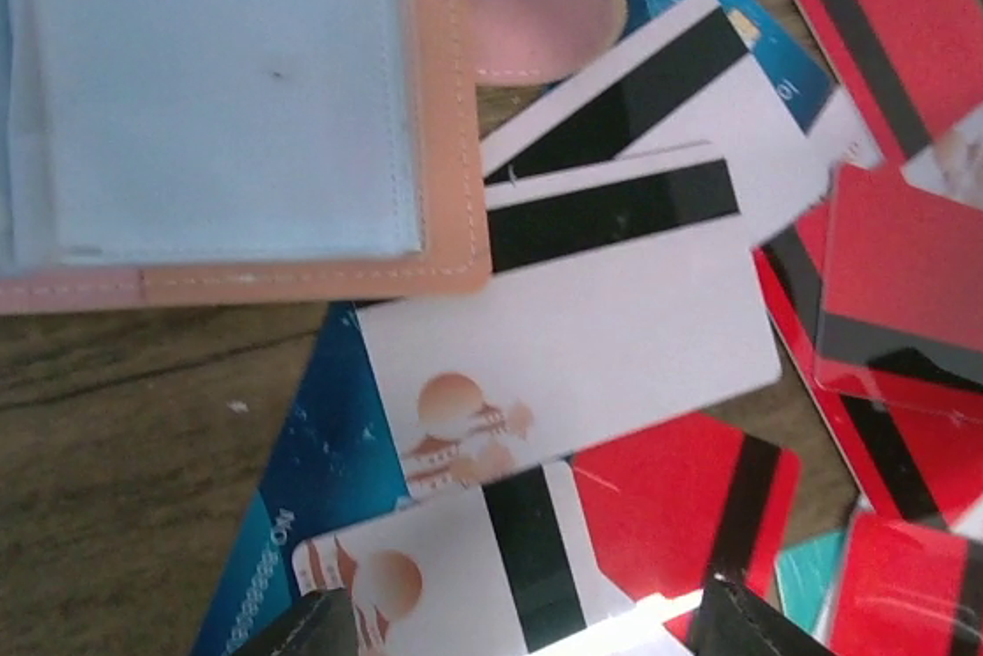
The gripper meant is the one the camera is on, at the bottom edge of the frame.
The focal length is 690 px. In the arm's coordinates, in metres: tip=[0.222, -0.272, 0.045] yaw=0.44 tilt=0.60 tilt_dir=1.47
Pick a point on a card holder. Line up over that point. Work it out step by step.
Card holder: at (220, 125)
Going straight down, the gripper lands at: (463, 575)
Gap right in the image ≈ -0.043 m
Gap up in the image ≈ 0.078 m
Image right, in the arm's axes = (cos(yaw), sin(yaw)) = (cos(0.44), sin(0.44)) = (0.905, 0.426)
Image up, in the arm's axes = (-sin(yaw), cos(yaw)) = (-0.426, 0.905)
Move = gap right × image right + gap up × image up = -0.043 × (0.905, 0.426) + 0.078 × (-0.426, 0.905) = (-0.072, 0.052) m
Goal = tip + move = (0.222, -0.272) + (-0.072, 0.052) = (0.150, -0.220) m
Distance to move = √((-0.072)² + 0.052²) = 0.089 m
Lined up to begin with (within 0.02 m)? 0.089 ≥ 0.02, so no
